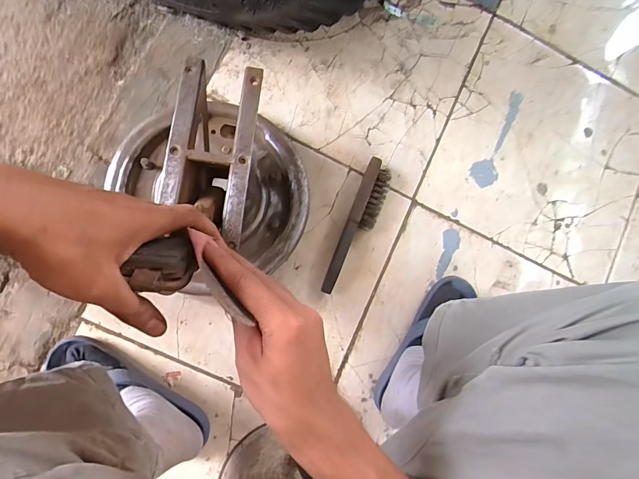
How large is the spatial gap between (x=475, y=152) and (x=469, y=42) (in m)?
0.21

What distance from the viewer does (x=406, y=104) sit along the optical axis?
26.29 inches

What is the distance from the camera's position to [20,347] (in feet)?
1.86

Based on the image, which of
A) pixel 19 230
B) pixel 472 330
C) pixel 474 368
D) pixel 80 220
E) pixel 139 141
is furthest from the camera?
pixel 139 141

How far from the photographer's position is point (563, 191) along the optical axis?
66.3 centimetres

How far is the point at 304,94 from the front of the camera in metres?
0.65

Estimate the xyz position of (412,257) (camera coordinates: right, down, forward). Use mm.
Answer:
(160, 31, 645)

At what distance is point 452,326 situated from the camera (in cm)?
45.3

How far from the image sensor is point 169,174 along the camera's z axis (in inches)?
17.76

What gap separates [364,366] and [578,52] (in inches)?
27.52

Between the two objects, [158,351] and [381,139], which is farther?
[381,139]

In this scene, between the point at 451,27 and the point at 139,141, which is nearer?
the point at 139,141

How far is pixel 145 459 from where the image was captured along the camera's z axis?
406mm

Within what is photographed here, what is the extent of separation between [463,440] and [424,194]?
1.419ft

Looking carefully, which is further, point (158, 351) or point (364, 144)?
point (364, 144)

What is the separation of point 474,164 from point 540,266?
217 mm

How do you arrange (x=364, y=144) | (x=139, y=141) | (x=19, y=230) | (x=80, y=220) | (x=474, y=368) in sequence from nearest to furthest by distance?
(x=19, y=230)
(x=80, y=220)
(x=474, y=368)
(x=139, y=141)
(x=364, y=144)

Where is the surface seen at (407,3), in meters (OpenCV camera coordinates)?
(0.161, -0.430, 0.683)

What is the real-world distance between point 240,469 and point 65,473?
322 millimetres

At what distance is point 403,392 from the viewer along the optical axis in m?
0.52

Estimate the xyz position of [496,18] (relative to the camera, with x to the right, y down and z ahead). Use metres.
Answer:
(0.327, -0.409, 0.692)

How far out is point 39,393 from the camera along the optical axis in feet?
1.14

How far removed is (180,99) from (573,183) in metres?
0.66
